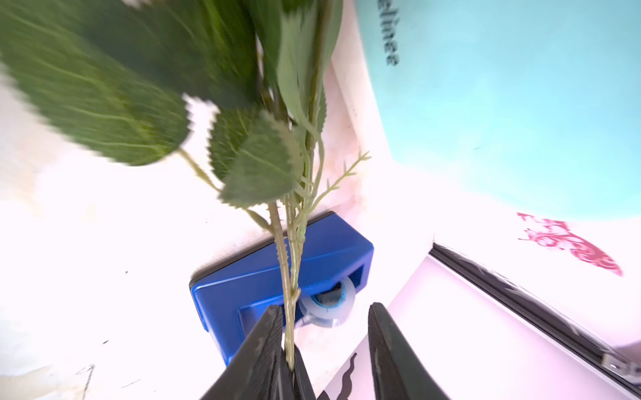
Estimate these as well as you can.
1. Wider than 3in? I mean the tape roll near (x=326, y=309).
No
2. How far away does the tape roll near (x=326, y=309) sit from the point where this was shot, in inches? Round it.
That's 8in.
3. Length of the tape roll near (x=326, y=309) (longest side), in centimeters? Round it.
around 5cm
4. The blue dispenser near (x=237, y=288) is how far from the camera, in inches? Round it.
Close to 7in.
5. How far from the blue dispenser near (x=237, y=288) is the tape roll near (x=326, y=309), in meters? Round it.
Straight line: 0.08m.
